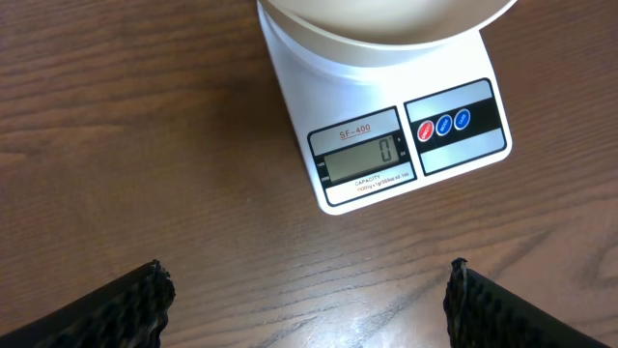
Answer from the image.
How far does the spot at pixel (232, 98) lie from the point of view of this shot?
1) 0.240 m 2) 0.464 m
1) 0.240 m
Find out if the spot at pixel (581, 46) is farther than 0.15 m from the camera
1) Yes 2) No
1) Yes
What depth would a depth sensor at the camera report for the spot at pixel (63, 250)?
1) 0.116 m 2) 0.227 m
2) 0.227 m
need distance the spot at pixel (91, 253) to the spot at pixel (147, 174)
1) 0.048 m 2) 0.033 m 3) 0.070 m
3) 0.070 m
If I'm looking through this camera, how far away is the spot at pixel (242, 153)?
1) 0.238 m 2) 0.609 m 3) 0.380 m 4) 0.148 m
1) 0.238 m
